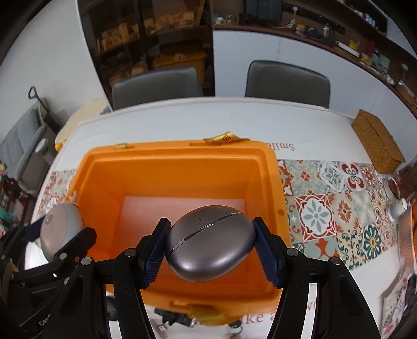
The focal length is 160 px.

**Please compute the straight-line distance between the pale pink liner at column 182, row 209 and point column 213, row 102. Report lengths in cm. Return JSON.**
{"answer_cm": 39.1}

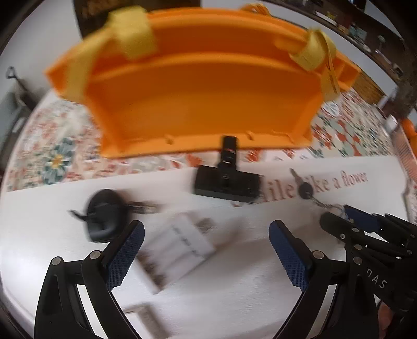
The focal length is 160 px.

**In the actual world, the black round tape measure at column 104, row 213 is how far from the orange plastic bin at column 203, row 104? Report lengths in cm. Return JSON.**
{"answer_cm": 14.3}

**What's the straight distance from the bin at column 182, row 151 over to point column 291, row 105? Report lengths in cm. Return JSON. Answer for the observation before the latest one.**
{"answer_cm": 51.5}

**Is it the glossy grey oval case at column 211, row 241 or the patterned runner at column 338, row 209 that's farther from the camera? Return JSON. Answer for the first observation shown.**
{"answer": "patterned runner"}

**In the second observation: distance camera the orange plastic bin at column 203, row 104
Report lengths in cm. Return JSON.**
{"answer_cm": 14.0}

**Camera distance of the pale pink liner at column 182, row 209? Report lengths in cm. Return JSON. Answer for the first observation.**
{"answer_cm": 29.7}

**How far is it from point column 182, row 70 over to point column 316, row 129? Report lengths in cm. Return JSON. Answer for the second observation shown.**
{"answer_cm": 24.3}

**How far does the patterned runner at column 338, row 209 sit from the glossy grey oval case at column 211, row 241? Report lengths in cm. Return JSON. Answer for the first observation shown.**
{"answer_cm": 35.9}

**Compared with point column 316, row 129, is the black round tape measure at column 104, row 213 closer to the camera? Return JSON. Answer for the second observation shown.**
{"answer": true}

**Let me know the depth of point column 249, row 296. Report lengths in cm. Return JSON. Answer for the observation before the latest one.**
{"answer_cm": 11.2}

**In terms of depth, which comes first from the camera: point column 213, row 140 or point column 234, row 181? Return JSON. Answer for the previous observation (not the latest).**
{"answer": "point column 213, row 140"}

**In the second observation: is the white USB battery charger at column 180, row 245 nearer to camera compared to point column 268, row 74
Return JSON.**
{"answer": false}

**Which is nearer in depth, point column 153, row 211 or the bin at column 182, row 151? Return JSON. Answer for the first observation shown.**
{"answer": "bin at column 182, row 151"}

